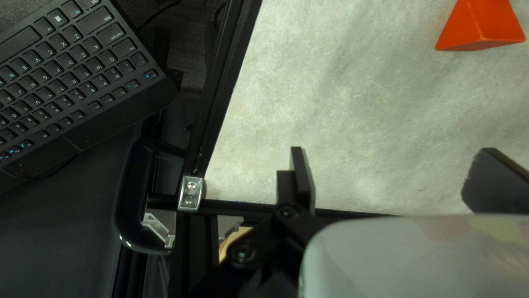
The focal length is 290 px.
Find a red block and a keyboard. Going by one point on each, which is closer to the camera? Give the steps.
Red block: at (482, 27), depth ≈ 20.1 cm
Keyboard: at (80, 66), depth ≈ 35.0 cm
Compare the depths: 20.1 < 35.0
Answer: red block
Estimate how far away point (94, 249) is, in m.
0.575
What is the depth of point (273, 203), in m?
0.330
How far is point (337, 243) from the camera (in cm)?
7.5
